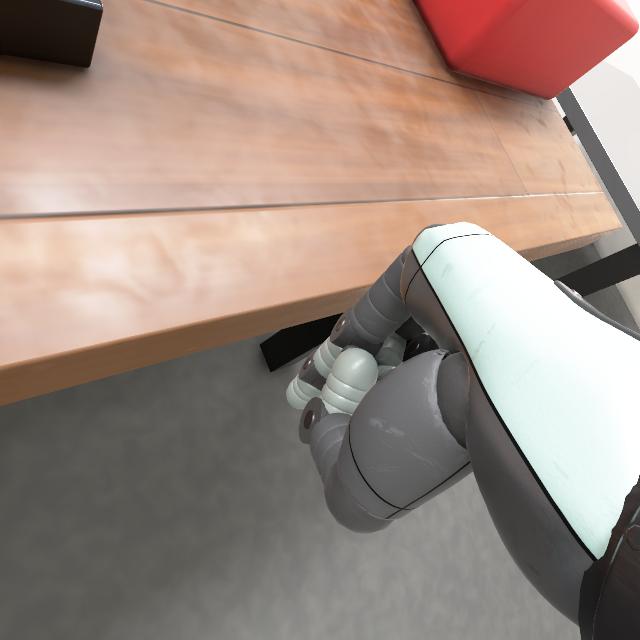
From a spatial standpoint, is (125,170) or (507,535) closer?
(507,535)

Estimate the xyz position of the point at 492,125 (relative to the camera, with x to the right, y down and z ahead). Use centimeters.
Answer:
(19.5, -21.9, 50.3)

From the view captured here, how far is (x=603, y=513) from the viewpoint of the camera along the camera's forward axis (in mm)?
63

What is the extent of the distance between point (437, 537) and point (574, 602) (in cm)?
137.5

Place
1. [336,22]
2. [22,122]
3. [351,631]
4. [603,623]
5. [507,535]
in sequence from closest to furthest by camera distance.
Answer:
[603,623], [507,535], [22,122], [336,22], [351,631]

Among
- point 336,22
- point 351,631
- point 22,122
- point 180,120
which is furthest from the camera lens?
point 351,631

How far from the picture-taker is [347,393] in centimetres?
15.0

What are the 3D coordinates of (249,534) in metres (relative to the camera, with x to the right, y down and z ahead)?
(-0.155, 0.471, 0.978)

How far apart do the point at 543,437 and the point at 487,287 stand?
39 millimetres

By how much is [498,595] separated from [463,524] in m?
0.224

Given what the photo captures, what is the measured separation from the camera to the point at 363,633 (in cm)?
104.5

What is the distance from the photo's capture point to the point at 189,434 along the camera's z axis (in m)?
0.984

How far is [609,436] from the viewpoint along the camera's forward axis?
6.6 centimetres

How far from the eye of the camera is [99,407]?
90.1cm

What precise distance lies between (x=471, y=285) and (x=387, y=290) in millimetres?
46

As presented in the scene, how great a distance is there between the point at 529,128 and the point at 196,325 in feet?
1.808

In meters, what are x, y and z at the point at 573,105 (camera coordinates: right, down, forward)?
(0.857, -0.725, 1.507)

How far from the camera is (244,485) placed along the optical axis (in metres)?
1.012

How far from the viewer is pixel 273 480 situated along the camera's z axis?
1.057 m

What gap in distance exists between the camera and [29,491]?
78.7cm

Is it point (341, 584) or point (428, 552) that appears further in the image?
point (428, 552)

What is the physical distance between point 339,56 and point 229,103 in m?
0.146

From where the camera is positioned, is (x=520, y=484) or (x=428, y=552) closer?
(x=520, y=484)
